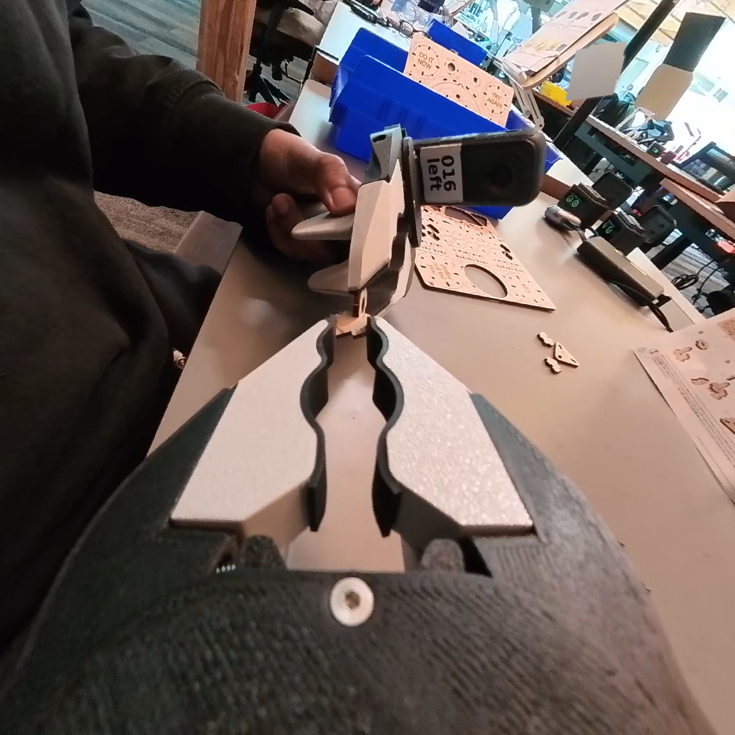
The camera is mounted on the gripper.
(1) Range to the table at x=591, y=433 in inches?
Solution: 11.8 inches.
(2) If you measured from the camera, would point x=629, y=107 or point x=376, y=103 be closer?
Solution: Point x=376, y=103.
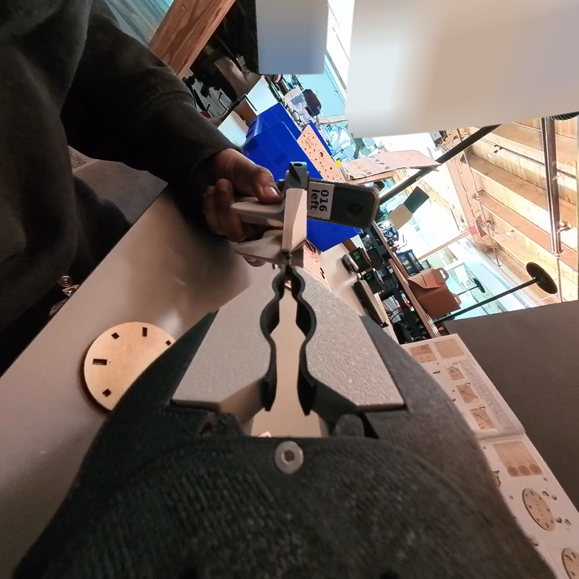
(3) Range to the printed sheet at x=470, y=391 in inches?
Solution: 15.4 inches.
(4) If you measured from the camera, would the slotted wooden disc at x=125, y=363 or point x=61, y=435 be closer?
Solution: Point x=61, y=435.
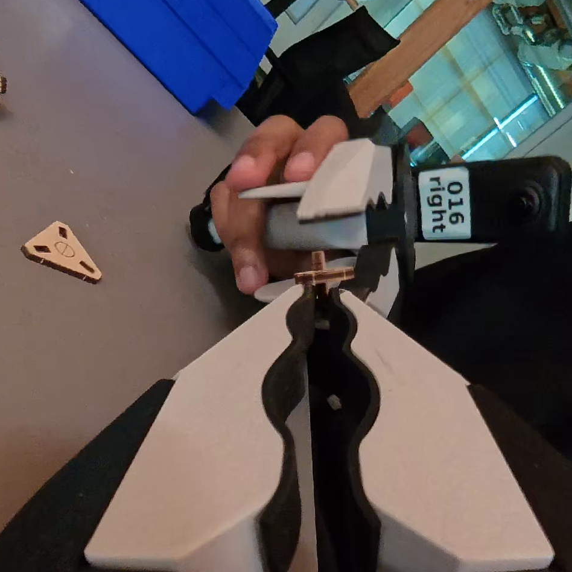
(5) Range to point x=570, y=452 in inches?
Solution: 9.1 inches.
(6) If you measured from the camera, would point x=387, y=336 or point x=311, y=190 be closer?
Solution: Point x=387, y=336.
